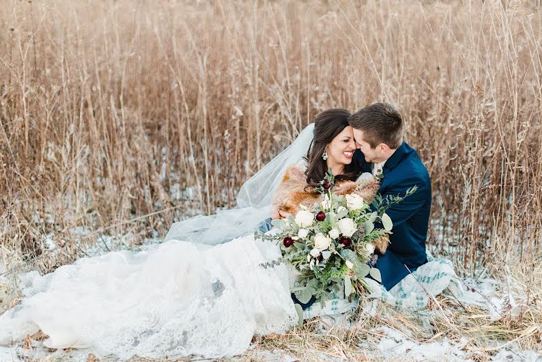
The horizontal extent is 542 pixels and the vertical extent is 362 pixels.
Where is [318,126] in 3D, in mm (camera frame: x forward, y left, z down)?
(2842, -237, -271)

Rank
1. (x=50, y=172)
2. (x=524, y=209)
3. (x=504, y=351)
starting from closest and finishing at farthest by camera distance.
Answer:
(x=504, y=351) < (x=524, y=209) < (x=50, y=172)

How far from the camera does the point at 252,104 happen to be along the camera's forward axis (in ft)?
12.1

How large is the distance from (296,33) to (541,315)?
307cm

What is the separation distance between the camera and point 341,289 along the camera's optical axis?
256 cm

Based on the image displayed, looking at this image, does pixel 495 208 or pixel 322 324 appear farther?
pixel 495 208

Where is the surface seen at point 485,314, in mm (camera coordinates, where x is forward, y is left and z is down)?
(2520, -951, 591)

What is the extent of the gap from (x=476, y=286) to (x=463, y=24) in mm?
1898

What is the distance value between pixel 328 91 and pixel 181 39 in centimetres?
149

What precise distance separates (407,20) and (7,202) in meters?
2.81

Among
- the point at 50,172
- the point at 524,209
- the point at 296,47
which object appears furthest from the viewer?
the point at 296,47

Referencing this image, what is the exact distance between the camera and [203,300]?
2368 mm

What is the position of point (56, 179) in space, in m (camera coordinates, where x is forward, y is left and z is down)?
(3.56, 1.33, -0.01)

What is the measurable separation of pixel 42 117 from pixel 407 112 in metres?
2.14

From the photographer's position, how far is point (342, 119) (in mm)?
2780

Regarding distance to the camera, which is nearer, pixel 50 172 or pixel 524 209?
pixel 524 209

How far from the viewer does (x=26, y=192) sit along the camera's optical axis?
3.34 m

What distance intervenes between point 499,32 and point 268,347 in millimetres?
2073

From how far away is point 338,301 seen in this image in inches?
102

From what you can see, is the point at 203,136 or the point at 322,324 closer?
the point at 322,324

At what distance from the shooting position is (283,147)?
422 centimetres

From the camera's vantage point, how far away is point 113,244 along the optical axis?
11.7ft

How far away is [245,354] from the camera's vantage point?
2.31m
